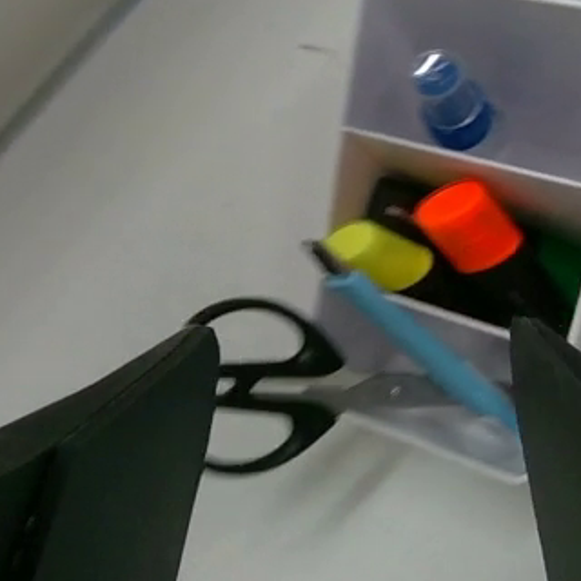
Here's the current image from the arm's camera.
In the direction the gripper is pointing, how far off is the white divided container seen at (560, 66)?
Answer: roughly 0.114 metres
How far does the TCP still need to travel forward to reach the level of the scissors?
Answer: roughly 0.043 metres
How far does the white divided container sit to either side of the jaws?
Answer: right 0.062 metres
